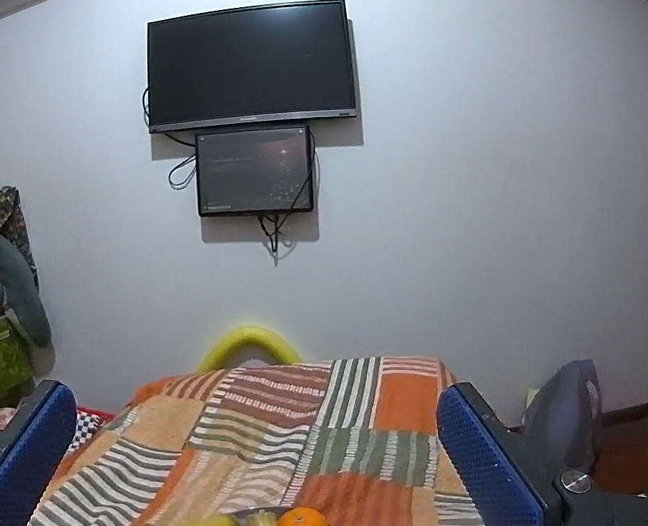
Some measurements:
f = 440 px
Comparing the surface at (503, 274) with the surface at (282, 446), the nearer to the camera is the surface at (282, 446).
The z-distance from the camera to the surface at (411, 325) is 1.55 meters.
The surface at (315, 191) appears at a camera distance of 1.50 meters.
The surface at (496, 139) appears at a camera distance of 1.47 meters.
The surface at (460, 230) appears at a camera distance of 1.51 meters.
From where the picture was taken, the surface at (143, 261) is about 1.53 meters away.
